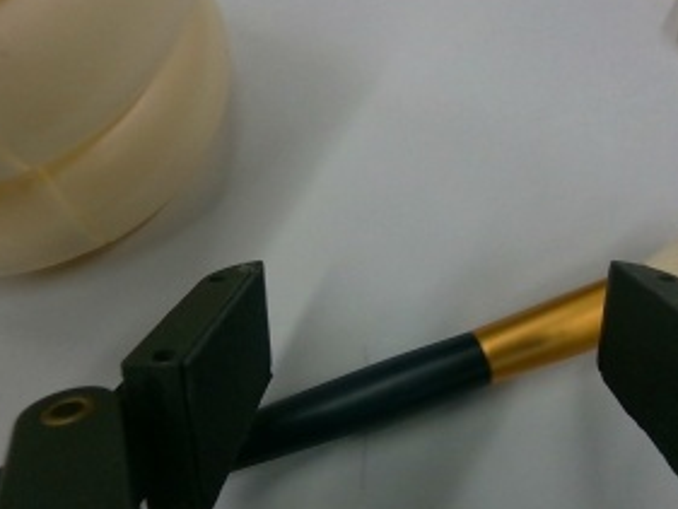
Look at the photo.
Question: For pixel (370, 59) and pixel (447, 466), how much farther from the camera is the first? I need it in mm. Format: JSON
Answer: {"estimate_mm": 42}

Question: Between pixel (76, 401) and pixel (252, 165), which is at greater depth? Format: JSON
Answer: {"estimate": "pixel (252, 165)"}

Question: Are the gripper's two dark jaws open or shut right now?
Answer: The jaws are open, with a wide gap between them.

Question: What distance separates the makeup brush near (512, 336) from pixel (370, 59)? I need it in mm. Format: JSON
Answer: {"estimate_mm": 92}

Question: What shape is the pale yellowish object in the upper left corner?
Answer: Round, with a curved outer edge

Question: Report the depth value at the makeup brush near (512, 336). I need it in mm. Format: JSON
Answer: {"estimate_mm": 113}

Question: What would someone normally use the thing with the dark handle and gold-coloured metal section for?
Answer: It looks like a makeup brush, which is used for applying cosmetics to the face.

